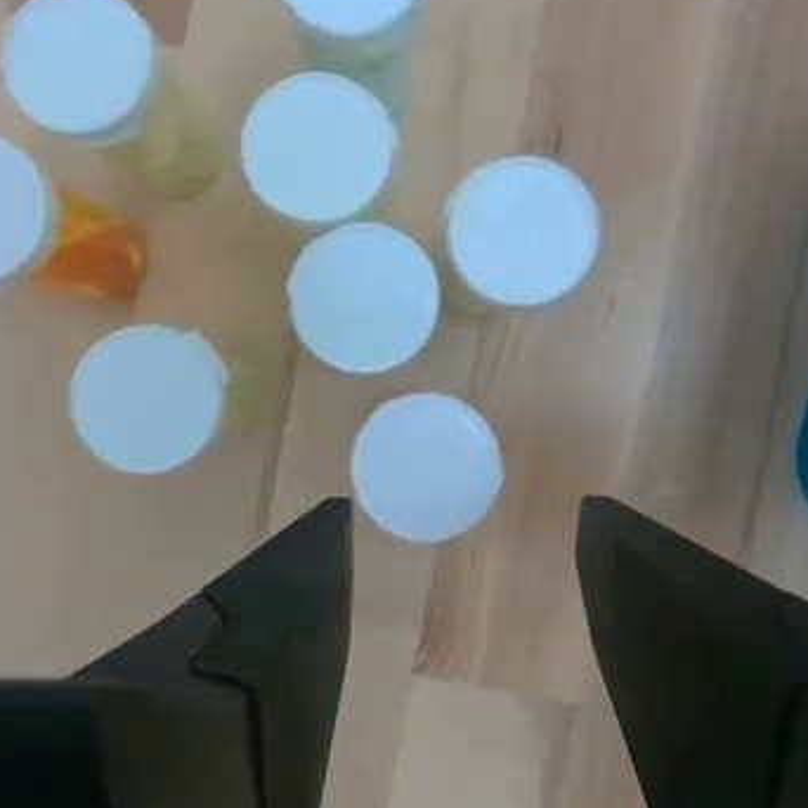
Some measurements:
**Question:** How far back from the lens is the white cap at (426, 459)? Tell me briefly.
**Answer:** Maybe 5.3 in.

